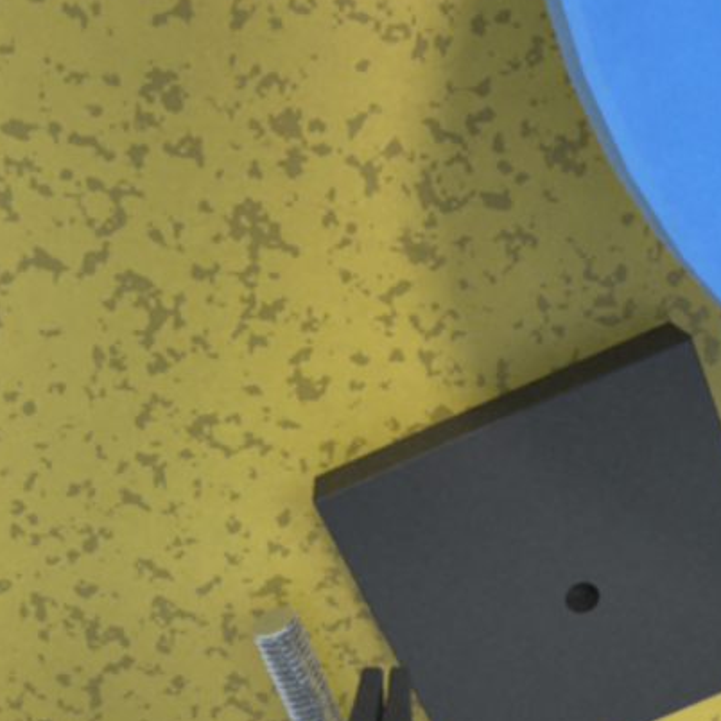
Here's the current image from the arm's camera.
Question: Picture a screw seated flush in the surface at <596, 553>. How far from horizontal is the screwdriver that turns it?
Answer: 90 degrees.

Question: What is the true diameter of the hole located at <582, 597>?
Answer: 0.7 centimetres.

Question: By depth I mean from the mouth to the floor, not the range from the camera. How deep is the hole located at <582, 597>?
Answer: 0.6 centimetres.

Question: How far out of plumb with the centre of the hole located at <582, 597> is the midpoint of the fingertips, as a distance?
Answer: 4.1 centimetres.

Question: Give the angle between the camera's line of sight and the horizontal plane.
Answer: 73 degrees.

